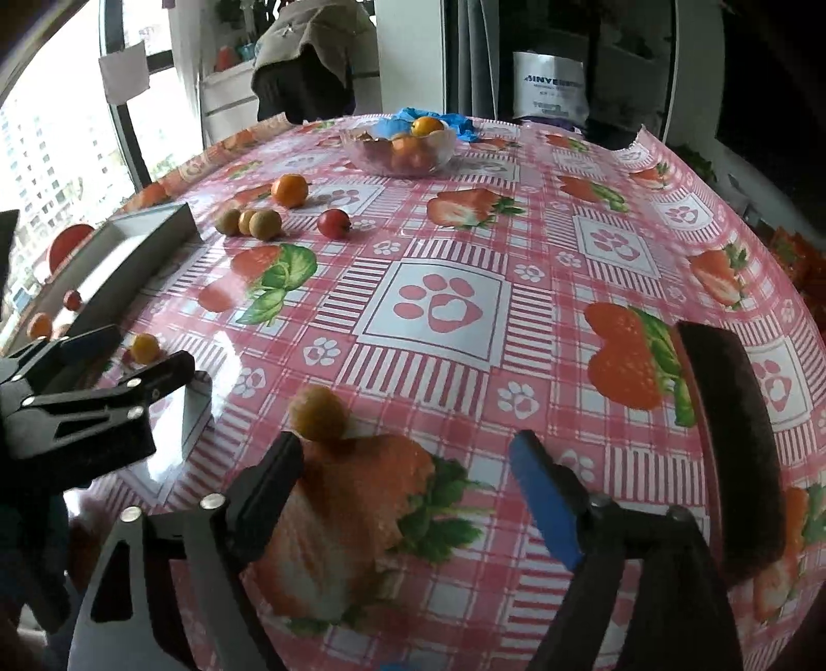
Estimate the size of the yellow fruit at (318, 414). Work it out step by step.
Actual size ≈ 2.2 cm
Opposite edges: (318, 385), (318, 441)
Size in the image = 441 - 385 = 56 px
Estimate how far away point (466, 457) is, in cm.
11.8
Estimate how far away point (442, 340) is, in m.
0.15
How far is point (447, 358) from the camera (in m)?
0.15
